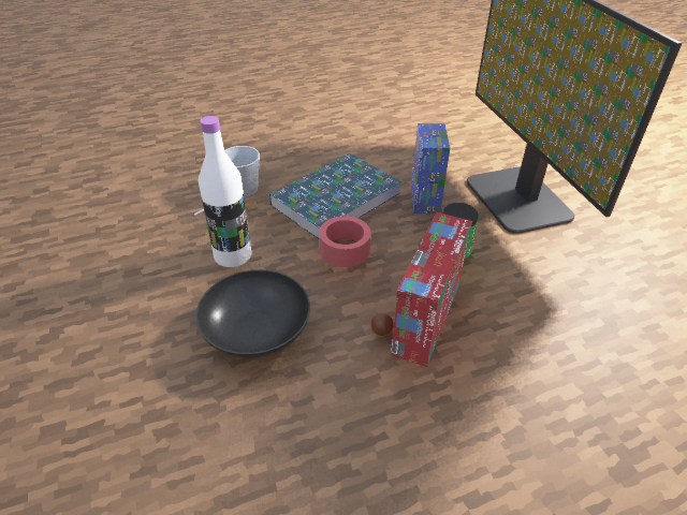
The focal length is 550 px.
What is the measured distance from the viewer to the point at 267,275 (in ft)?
3.344

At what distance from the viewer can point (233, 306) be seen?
3.300ft

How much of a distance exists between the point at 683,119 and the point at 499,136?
544 millimetres

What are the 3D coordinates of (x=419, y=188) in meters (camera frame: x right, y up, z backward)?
(0.162, 0.148, -1.183)

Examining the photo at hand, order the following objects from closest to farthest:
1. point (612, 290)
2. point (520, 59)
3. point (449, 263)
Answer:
point (449, 263) < point (612, 290) < point (520, 59)

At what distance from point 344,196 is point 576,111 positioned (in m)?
0.492

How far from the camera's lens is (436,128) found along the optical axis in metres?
1.174

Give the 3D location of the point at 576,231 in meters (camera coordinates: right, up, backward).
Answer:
(0.500, 0.056, -1.186)

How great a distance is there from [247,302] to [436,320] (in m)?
0.357

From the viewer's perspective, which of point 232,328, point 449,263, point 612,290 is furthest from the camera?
point 612,290

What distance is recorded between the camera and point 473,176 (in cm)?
132.1

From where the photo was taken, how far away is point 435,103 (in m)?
1.617

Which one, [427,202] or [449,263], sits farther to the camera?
[427,202]

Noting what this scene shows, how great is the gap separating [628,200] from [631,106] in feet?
1.445

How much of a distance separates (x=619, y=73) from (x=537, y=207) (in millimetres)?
382

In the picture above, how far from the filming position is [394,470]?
788mm

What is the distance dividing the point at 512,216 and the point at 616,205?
0.256 m

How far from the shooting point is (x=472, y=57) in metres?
1.865

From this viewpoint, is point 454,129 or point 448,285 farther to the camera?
point 454,129

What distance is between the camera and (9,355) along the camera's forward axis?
0.934 metres

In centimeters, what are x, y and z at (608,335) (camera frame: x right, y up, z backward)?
(46.5, -13.7, -97.4)

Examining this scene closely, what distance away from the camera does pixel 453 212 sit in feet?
3.515
